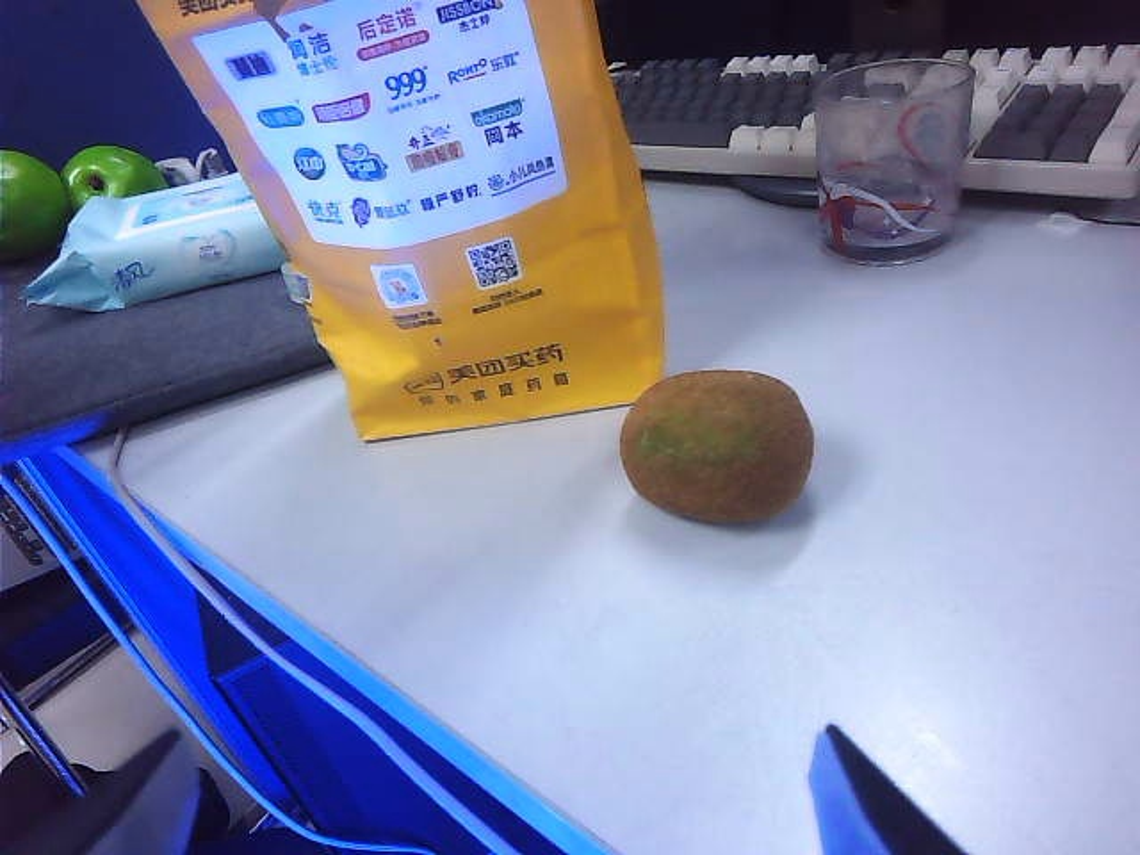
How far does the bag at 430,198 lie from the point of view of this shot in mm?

It's about 306 mm away.

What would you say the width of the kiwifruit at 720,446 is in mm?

Just about 71 mm.

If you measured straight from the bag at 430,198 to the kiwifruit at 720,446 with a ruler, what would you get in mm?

The distance is about 143 mm.

